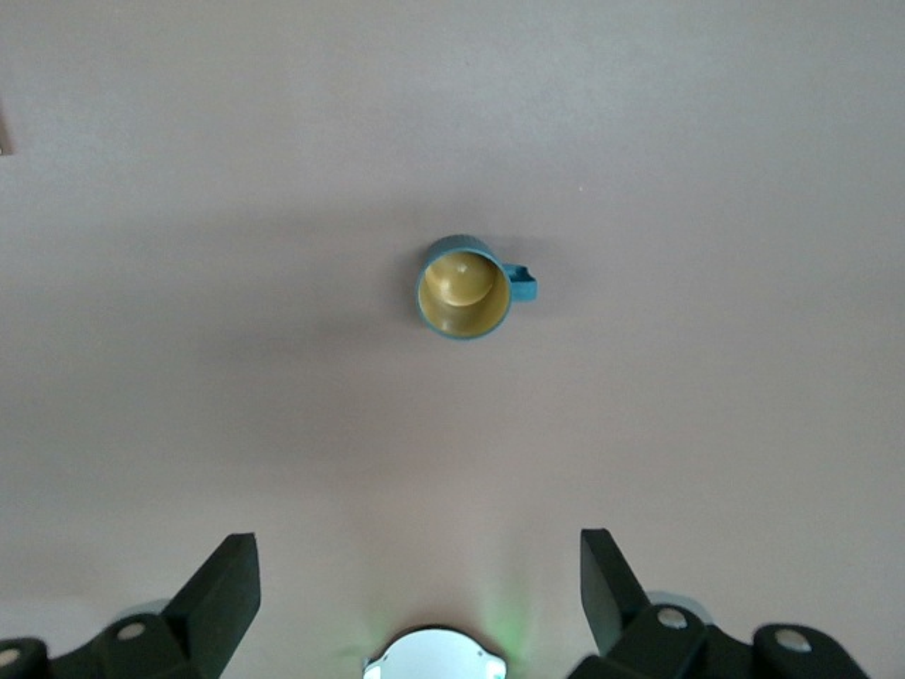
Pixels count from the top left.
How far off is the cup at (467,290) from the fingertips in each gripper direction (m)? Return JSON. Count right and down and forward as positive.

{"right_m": 0.03, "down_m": -0.07, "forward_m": 0.40}

